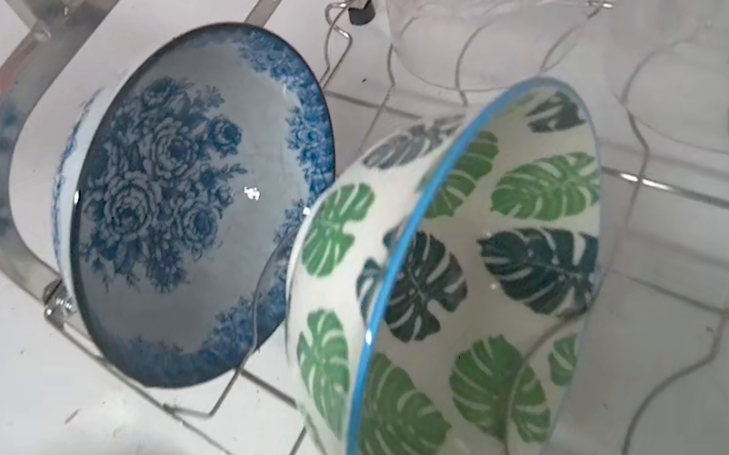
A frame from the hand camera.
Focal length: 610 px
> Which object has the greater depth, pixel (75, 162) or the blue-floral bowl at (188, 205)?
It's the blue-floral bowl at (188, 205).
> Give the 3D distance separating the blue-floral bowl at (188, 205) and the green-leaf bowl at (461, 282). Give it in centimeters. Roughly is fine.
11 cm
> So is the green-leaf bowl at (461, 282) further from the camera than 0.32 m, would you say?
No.
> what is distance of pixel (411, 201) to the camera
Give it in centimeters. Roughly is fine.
Depth: 13 cm.
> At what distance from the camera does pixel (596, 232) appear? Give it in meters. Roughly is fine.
I'd estimate 0.21 m.
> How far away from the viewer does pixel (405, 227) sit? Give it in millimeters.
I'd estimate 122 mm.
